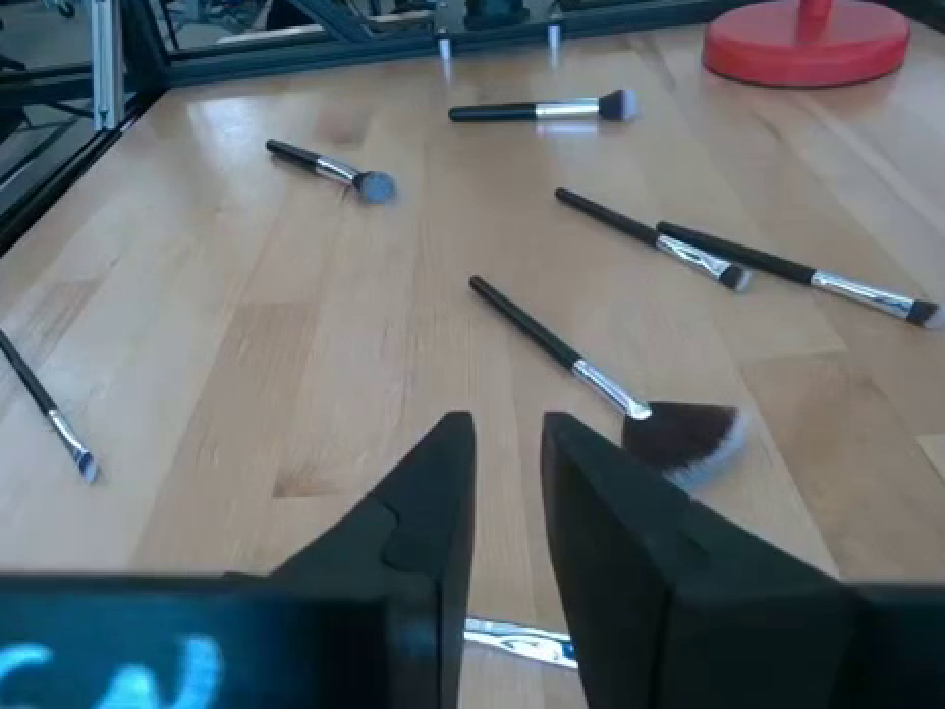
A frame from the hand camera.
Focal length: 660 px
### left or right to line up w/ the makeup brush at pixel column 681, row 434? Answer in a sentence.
In this image, the makeup brush at pixel column 681, row 434 sits on the gripper's right.

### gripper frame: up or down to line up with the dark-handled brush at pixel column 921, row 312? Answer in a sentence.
To aim directly at the dark-handled brush at pixel column 921, row 312, the end effector must shift, in its own frame, down.

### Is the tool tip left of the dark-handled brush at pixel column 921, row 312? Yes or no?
yes

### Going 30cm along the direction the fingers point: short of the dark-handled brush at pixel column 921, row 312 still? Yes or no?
no

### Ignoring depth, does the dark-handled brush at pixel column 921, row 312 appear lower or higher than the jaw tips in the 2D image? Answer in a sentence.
In the 2D image, the dark-handled brush at pixel column 921, row 312 appears higher than the jaw tips.

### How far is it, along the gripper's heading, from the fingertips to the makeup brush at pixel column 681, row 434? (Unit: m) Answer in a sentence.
Looking down the gripper's axis, the fingertips are behind the makeup brush at pixel column 681, row 434 by 0.107m.

